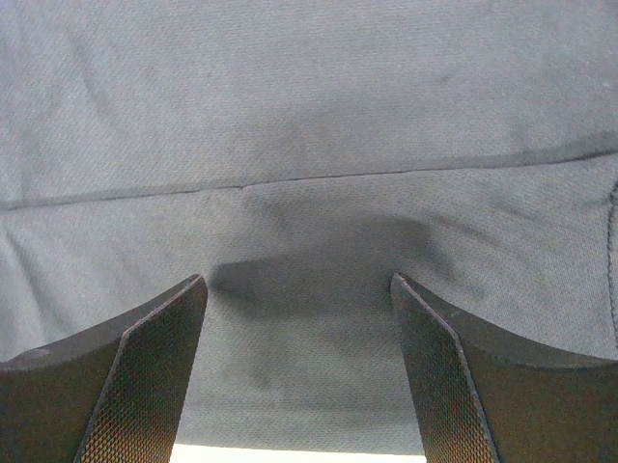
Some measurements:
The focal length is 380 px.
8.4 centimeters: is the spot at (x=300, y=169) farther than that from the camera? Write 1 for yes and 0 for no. 1
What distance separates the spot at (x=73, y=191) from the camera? ~16 centimeters
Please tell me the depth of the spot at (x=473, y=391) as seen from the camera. ~7 centimeters
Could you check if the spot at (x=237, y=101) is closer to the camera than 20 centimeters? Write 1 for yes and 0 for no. 1
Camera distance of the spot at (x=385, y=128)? ~14 centimeters
